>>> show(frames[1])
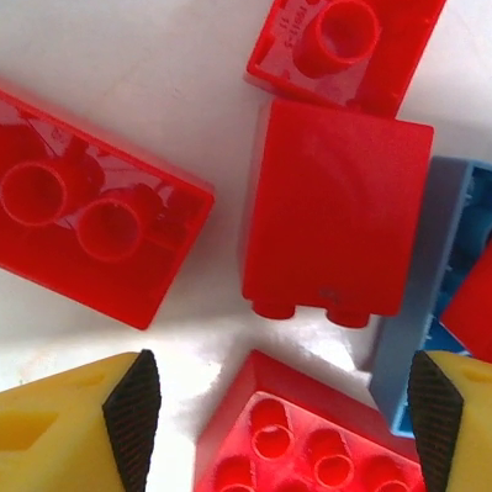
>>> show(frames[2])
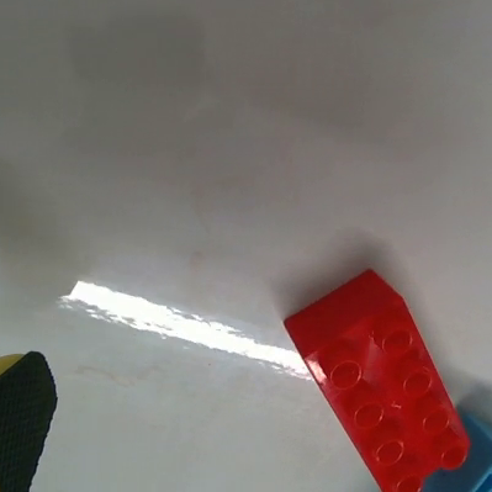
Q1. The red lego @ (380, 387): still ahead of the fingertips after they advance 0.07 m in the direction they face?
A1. No

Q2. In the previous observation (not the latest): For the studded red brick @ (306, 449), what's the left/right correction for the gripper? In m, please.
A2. Right: 0.005 m

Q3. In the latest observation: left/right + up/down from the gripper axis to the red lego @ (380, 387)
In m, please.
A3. Right: 0.028 m; down: 0.036 m

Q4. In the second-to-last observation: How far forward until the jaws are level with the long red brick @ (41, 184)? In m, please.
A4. 0.015 m

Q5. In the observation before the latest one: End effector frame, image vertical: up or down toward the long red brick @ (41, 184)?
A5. Up

